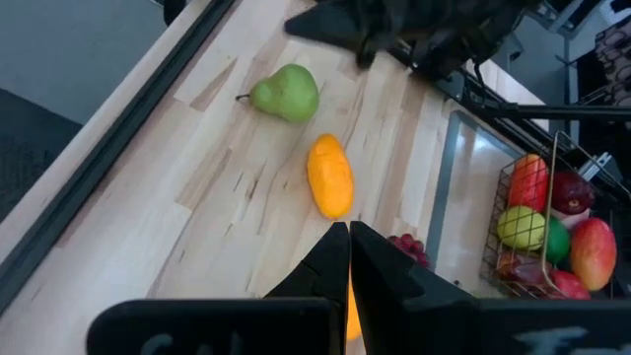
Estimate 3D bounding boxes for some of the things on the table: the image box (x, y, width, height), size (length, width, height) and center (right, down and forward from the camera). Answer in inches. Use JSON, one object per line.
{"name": "green pear", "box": [237, 64, 82, 58], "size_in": [3.4, 2.4, 2.4], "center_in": [-1.6, -4.2, 16.8]}

